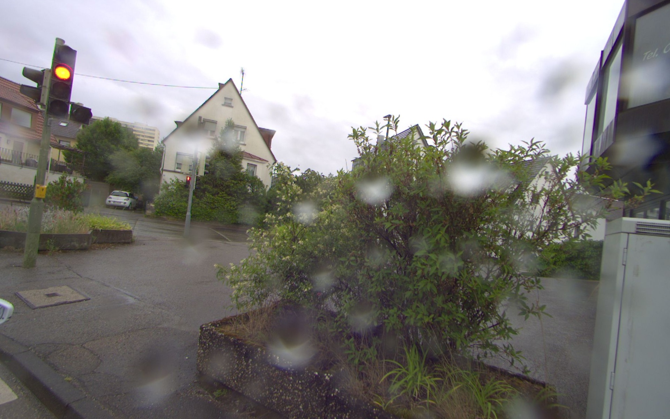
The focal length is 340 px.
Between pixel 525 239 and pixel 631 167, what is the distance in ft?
26.8

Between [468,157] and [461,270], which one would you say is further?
[461,270]

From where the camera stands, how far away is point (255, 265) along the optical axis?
7.97m

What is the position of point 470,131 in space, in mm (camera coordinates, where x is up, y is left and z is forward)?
(537, -849, 2186)

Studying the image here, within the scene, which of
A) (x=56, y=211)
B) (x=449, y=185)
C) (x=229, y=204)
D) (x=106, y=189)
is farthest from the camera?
(x=106, y=189)

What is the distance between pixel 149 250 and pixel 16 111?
29.6 meters

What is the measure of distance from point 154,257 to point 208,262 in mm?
1097

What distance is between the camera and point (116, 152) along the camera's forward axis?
1440 inches

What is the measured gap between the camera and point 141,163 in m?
29.6

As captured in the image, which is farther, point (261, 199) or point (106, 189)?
point (106, 189)

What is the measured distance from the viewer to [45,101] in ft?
18.1

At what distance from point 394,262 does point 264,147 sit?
26955 mm

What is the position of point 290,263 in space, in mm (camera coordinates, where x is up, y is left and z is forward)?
(-1090, 1180, 8746)

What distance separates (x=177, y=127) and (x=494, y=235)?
28.1m

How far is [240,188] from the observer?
2458 centimetres

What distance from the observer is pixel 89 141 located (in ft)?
118

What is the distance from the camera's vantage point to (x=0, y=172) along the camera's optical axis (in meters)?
23.0

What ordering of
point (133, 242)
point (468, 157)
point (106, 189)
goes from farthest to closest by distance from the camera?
point (106, 189) > point (133, 242) > point (468, 157)

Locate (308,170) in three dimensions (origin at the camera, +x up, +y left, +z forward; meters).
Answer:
(5.40, 3.26, 39.71)

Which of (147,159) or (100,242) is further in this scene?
(147,159)

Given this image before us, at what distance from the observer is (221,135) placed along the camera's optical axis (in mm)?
27232

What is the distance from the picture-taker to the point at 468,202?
2.04m

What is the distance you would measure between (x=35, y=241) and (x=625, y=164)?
12269 mm
